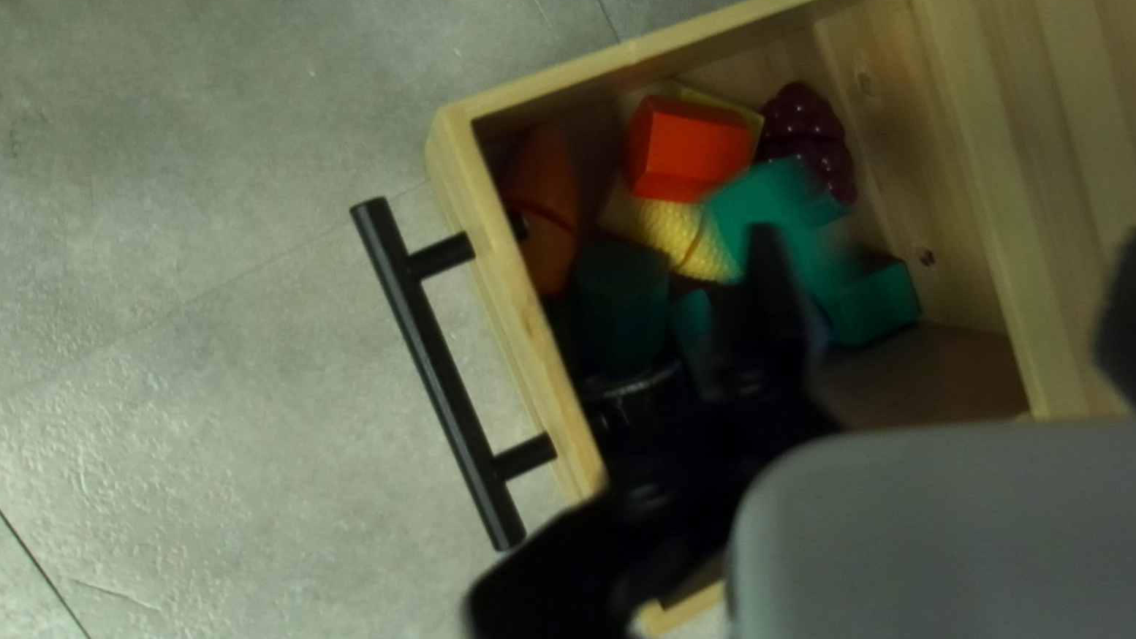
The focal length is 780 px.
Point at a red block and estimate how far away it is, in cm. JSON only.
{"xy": [690, 138], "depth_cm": 29.5}
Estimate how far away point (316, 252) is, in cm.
32.6
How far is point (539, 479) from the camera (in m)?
0.355
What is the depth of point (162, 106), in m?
0.309
